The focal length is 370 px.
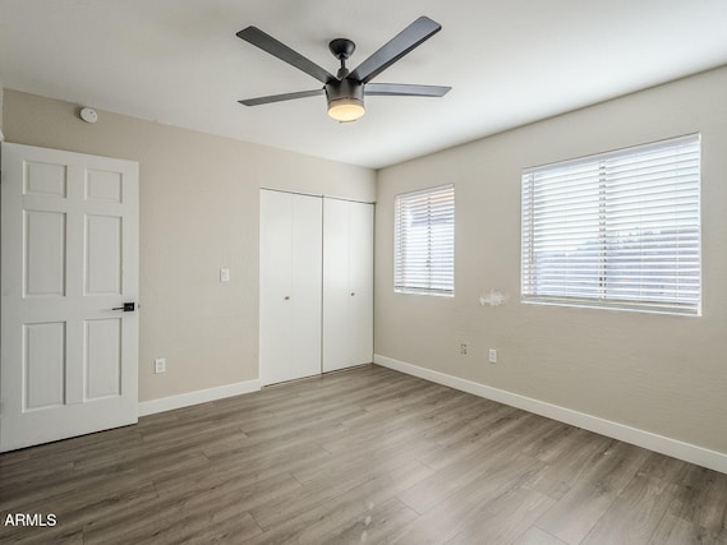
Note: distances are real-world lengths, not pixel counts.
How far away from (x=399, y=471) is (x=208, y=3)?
283cm

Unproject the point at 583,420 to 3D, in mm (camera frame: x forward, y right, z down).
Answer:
(2954, 1773, 1194)

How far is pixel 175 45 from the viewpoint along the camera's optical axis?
7.22 feet

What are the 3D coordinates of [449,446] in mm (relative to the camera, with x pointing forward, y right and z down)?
(2699, 627, 1267)

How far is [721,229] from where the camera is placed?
2.31 metres

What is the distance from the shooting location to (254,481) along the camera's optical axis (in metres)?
2.28

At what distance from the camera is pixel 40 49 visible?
226cm

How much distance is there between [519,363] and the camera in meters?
3.38

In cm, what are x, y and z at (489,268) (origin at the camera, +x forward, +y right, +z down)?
(362, 124, -4)

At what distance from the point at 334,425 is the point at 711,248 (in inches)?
117

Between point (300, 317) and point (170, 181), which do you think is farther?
point (300, 317)

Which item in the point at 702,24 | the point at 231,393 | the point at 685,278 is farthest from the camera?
the point at 231,393

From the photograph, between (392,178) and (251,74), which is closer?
(251,74)

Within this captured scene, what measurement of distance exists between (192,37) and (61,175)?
1595 millimetres

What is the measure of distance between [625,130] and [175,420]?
13.9 ft

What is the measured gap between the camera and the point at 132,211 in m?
3.10

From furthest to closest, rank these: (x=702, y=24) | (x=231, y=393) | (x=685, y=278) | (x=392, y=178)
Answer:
(x=392, y=178), (x=231, y=393), (x=685, y=278), (x=702, y=24)

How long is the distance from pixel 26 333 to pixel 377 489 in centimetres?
270

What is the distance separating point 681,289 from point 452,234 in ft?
6.62

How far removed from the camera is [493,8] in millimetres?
1826

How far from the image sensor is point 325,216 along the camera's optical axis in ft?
14.8

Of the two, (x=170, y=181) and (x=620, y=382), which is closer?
(x=620, y=382)

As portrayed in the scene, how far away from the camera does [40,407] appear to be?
277 centimetres
